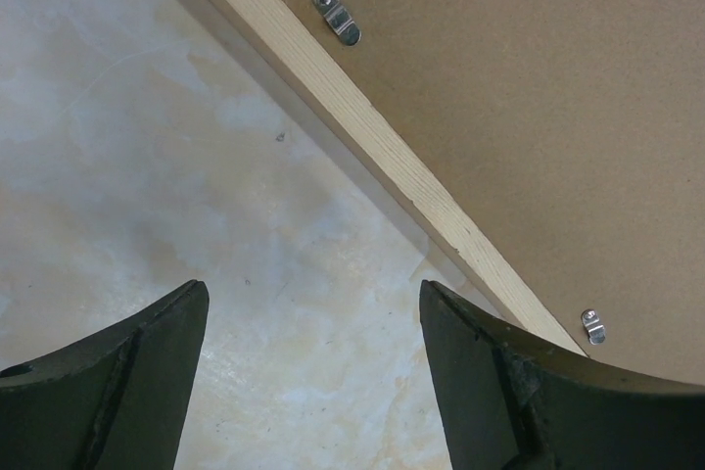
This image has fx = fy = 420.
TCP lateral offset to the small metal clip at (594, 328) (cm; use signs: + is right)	15.5
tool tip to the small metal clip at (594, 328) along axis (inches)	1.1
